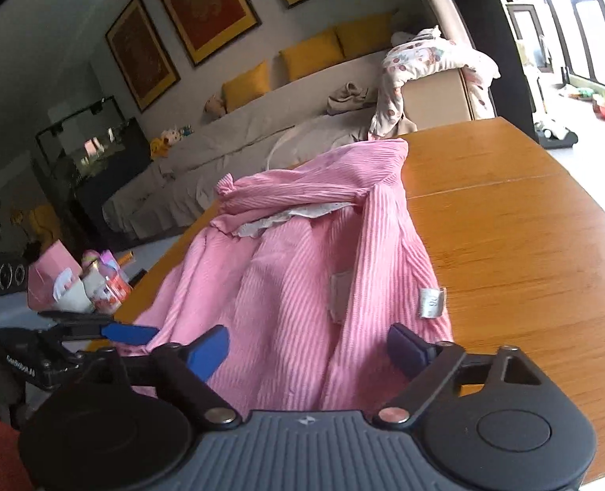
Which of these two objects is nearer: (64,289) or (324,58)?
(64,289)

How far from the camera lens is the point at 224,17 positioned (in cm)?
161.0

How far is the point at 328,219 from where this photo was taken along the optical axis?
11.24 inches

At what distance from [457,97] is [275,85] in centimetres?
136.7

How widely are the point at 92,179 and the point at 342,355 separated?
9.213 ft

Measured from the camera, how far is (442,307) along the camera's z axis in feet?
0.501

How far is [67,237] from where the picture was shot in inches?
81.25

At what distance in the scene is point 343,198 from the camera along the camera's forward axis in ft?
0.933

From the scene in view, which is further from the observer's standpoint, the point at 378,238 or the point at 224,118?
the point at 224,118

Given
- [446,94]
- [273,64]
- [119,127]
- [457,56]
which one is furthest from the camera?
[119,127]

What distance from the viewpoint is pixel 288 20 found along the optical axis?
1.510 metres

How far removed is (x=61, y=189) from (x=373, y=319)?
3.123m

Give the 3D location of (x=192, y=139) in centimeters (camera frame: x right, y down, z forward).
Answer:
(-89.0, -86.9, 218.2)

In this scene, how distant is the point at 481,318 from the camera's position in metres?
0.146

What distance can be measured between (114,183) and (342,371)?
9.308 feet

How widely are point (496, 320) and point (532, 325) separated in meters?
0.023

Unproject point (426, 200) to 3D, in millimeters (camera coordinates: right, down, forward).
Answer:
(125, -47, 277)

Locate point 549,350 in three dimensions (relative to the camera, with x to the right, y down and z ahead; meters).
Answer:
(0.129, 0.053, 0.106)

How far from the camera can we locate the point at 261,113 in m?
1.800

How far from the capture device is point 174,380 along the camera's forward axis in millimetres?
68

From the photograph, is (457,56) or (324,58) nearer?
(457,56)

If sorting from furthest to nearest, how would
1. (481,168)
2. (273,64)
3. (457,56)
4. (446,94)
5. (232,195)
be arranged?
(273,64)
(446,94)
(457,56)
(232,195)
(481,168)

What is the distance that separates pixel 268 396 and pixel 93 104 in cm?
340.7
